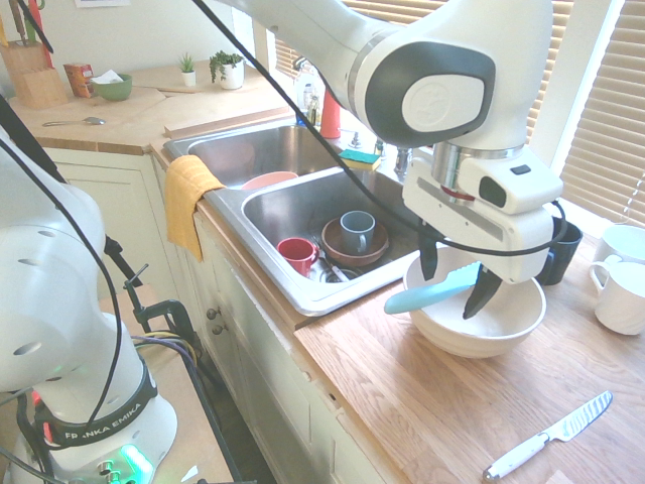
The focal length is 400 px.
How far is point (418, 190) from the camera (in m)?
0.494
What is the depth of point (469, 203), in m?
0.421
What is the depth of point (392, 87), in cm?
30.6
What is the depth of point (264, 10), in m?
0.352
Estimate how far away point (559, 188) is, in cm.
36.0
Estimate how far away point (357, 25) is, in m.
0.383
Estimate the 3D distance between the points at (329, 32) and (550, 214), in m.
0.273
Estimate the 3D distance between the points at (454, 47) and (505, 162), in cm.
12.2
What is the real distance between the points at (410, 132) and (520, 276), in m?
0.180
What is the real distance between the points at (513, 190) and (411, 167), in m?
0.163
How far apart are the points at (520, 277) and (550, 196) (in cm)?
8.2
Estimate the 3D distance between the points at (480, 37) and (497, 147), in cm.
9.9
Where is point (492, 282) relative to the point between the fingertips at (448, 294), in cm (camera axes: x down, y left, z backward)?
-2.4, -2.3, 8.0
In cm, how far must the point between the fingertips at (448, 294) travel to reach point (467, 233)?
12.1
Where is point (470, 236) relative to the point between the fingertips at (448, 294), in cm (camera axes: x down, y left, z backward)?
-7.6, 0.7, 9.4
